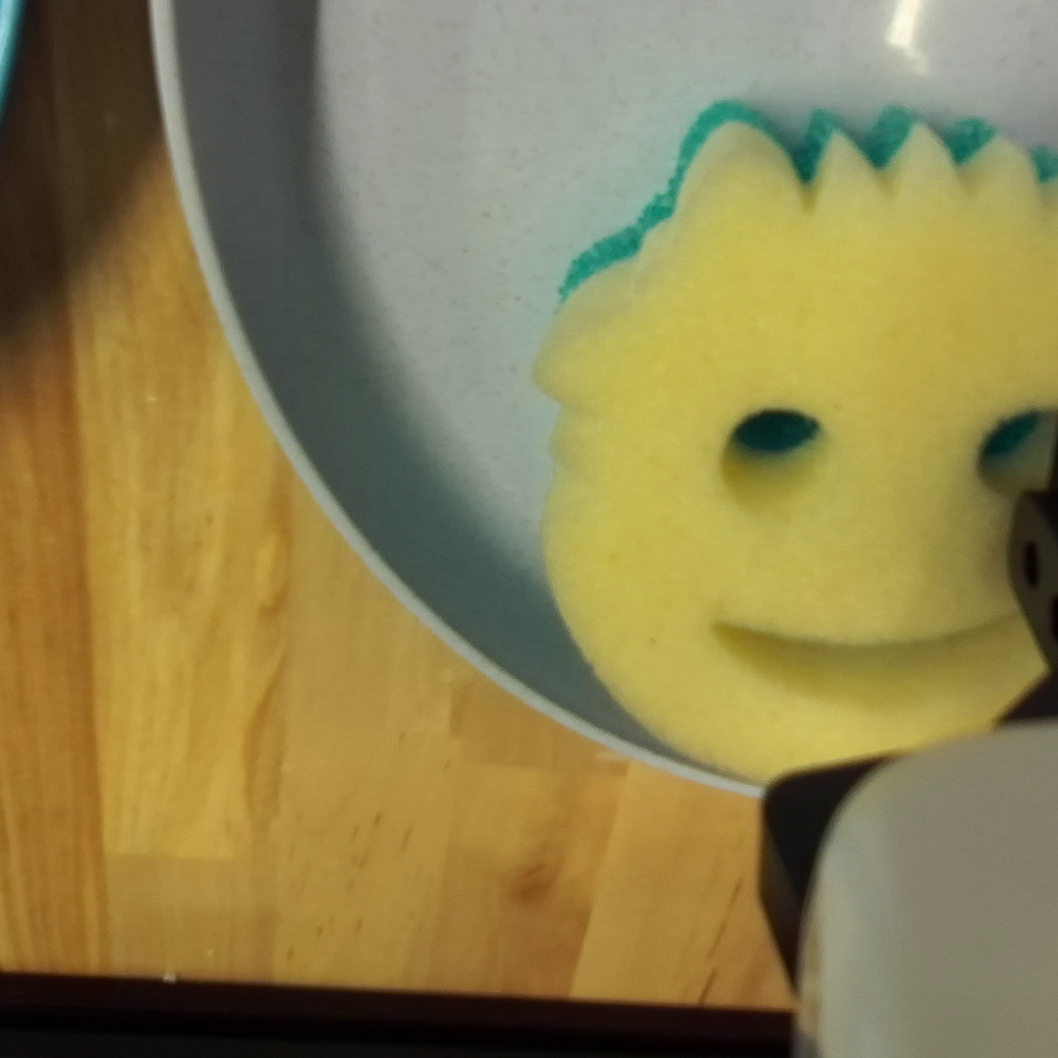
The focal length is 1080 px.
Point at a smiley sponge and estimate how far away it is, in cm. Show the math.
Location: (886, 293)
Opposite edges: (642, 722), (1016, 146)
Size in pixels = sqrt((1016 - 642)^2 + (722 - 146)^2) = 687 px
True size ≈ 9.4 cm
Distance = focal length * true size / size in pixels = 1080 * 9.4 / 687 = 14.8 cm
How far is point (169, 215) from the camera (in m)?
0.163
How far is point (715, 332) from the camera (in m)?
0.136
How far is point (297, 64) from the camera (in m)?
0.147
